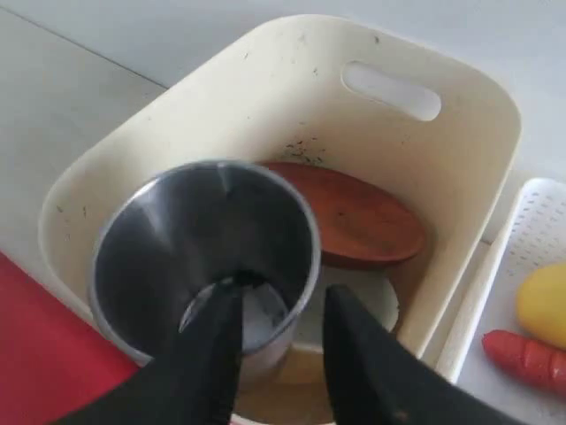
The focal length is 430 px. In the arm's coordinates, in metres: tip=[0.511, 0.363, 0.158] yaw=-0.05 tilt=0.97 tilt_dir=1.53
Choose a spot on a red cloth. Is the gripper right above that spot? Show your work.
Red cloth: at (57, 365)
Where the gripper would land: (279, 416)
Gap right in the picture ≈ -0.141 m
Gap up in the picture ≈ 0.031 m
Picture right, in the arm's axes = (cos(yaw), sin(yaw)) = (cos(-0.05), sin(-0.05)) = (0.999, -0.050)
Picture up, in the arm's axes = (-sin(yaw), cos(yaw)) = (0.050, 0.999)
Move = gap right × picture right + gap up × picture up = -0.141 × (0.999, -0.050) + 0.031 × (0.050, 0.999) = (-0.139, 0.038) m
New position = tip + move = (0.511, 0.363) + (-0.139, 0.038) = (0.372, 0.401) m
Length of the move = √((-0.139)² + 0.038²) = 0.144 m
Lined up (within 0.02 m)? 0.144 ≥ 0.02, so no
